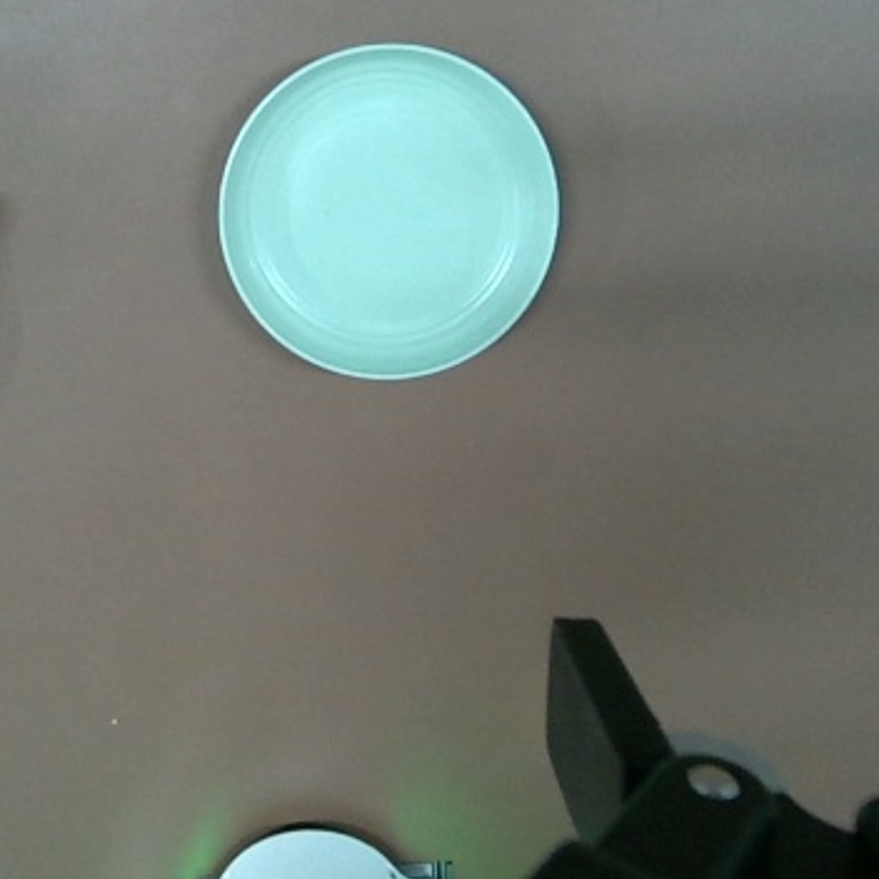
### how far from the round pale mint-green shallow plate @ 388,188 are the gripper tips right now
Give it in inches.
17.5 inches

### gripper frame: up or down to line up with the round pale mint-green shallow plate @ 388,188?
up

